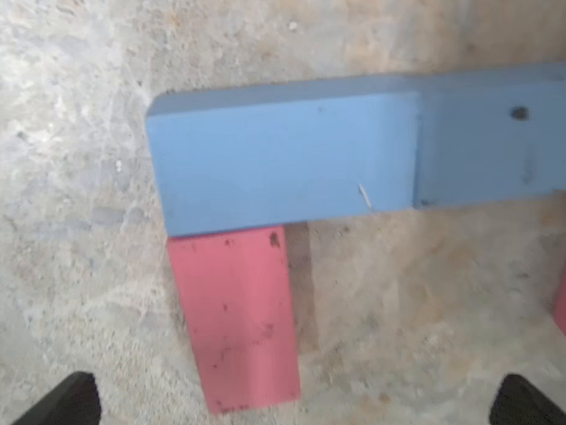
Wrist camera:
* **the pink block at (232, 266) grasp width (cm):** 2.8
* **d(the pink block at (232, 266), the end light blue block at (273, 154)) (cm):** 3.0
